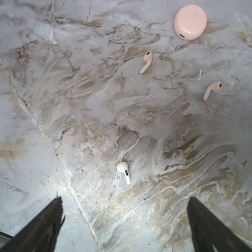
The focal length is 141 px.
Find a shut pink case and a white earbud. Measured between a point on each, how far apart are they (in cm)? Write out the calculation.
Shut pink case: pixel (190, 21), depth ≈ 21.6 cm
White earbud: pixel (124, 170), depth ≈ 20.3 cm
Gap across the image ≈ 23.3 cm
Depth gap = 21.6 - 20.3 = 1.3 cm
Total distance = √(gap across the image² + depth gap²) = √(23.3² + 1.3²) = 23.3 cm
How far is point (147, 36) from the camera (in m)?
0.234
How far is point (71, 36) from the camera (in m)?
0.233
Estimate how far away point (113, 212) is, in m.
0.210
